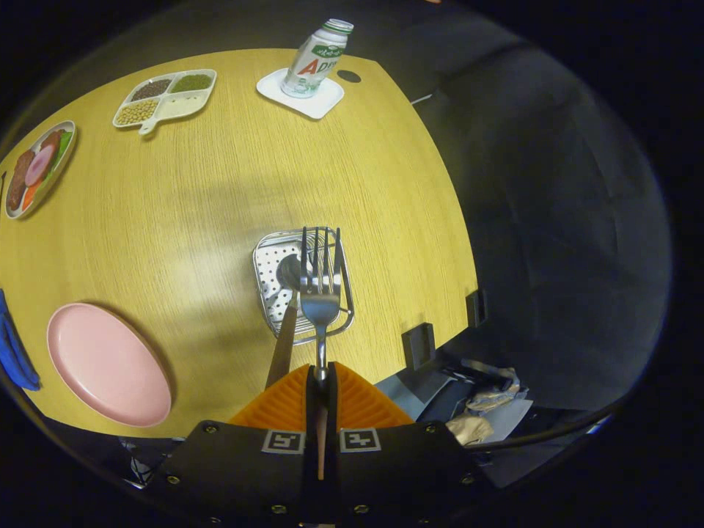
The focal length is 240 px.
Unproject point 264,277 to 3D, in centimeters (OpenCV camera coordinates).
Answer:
(-9.6, 1.7, 25.2)

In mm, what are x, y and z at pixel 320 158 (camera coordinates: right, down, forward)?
(-42, -180, 324)

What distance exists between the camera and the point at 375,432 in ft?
0.21

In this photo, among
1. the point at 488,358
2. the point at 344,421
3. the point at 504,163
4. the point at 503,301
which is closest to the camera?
the point at 344,421

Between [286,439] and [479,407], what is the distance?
102.7cm

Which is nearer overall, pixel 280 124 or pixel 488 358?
pixel 280 124

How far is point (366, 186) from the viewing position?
0.36 metres

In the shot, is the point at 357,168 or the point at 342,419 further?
the point at 357,168

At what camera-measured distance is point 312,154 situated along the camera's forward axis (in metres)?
0.32

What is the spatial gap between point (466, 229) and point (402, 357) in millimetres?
332

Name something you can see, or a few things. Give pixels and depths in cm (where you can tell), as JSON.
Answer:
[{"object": "spoon", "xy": [283, 346], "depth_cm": 15.8}, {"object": "wooden table", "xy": [215, 183], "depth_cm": 25.1}, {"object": "pink plate", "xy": [108, 364]}, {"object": "wire cutlery holder", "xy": [268, 265]}]

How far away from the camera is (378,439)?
0.193ft

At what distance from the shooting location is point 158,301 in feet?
0.68

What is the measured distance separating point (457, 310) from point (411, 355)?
0.16 meters

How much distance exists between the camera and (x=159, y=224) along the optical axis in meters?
0.21

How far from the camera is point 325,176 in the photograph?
1.067 feet

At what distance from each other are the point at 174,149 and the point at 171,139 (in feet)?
0.08

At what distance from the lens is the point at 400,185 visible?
39.4 centimetres
